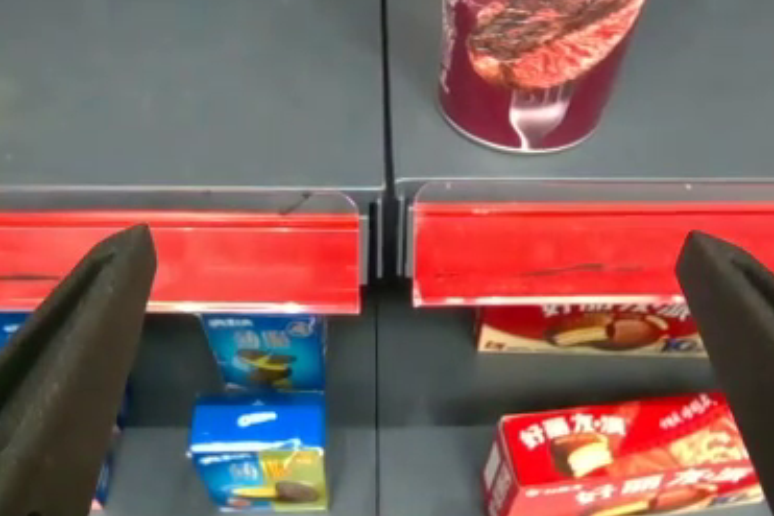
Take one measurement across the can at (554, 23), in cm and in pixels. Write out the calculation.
Real span ≈ 6.1 cm
Endpoints: (443, 22), (635, 25)
Apparent span = sqrt((635 - 443)^2 + (25 - 22)^2) = 192 px
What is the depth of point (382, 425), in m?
0.604
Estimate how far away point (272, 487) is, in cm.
51.8
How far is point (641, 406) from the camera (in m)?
0.497
